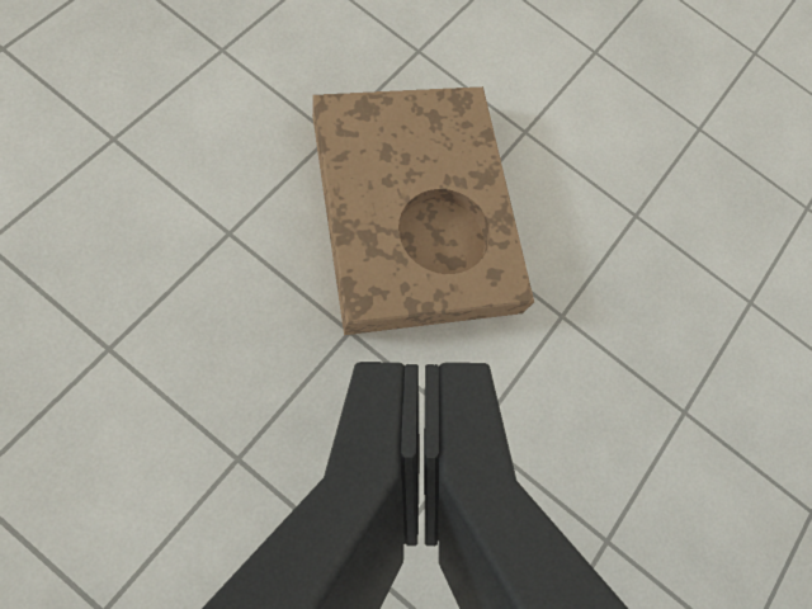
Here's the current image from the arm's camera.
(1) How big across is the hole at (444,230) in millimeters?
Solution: 24
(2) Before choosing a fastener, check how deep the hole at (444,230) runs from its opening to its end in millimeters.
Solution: 6
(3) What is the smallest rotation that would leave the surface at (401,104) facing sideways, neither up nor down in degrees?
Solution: 90
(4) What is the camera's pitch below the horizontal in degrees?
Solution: 69
